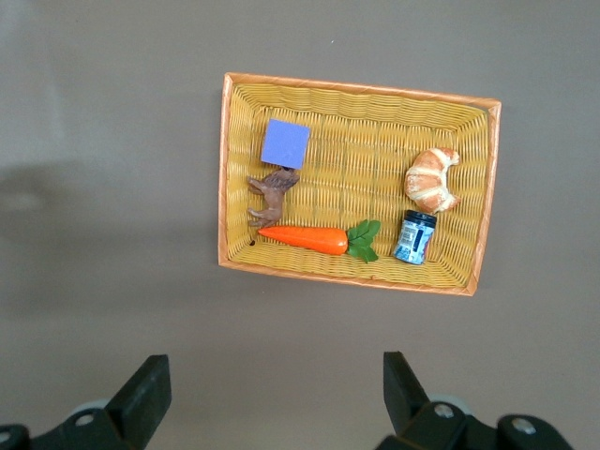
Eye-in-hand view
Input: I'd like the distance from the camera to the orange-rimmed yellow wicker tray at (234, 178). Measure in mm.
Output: approx. 548 millimetres
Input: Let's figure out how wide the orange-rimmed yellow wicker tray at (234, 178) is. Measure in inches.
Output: approx. 15.5 inches
